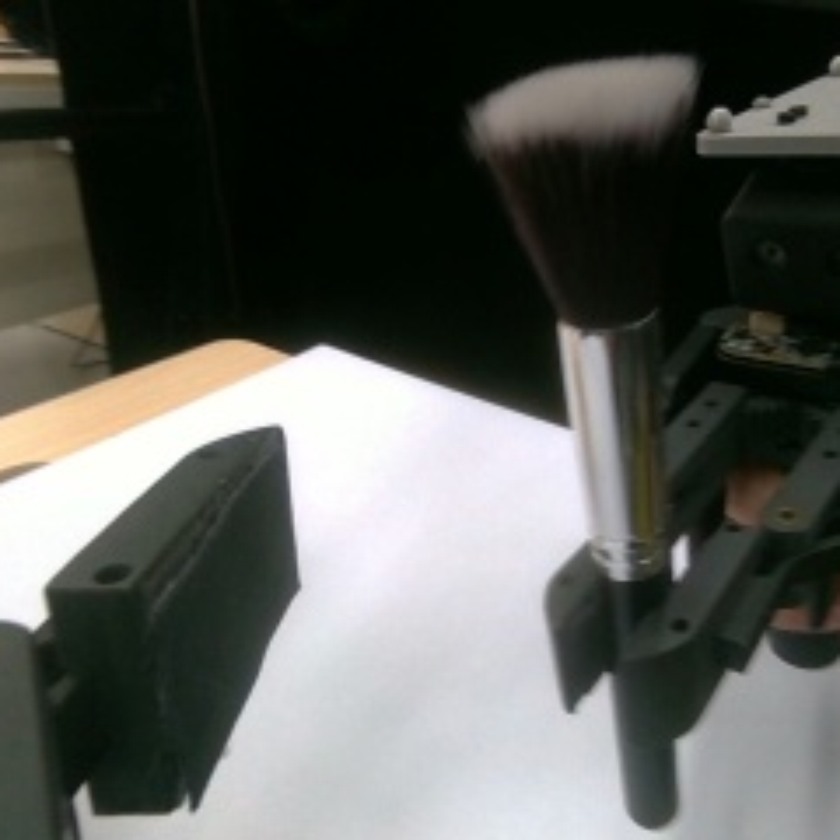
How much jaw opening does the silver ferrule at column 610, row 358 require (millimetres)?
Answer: 13
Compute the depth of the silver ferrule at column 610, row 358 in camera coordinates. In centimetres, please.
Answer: 10.5
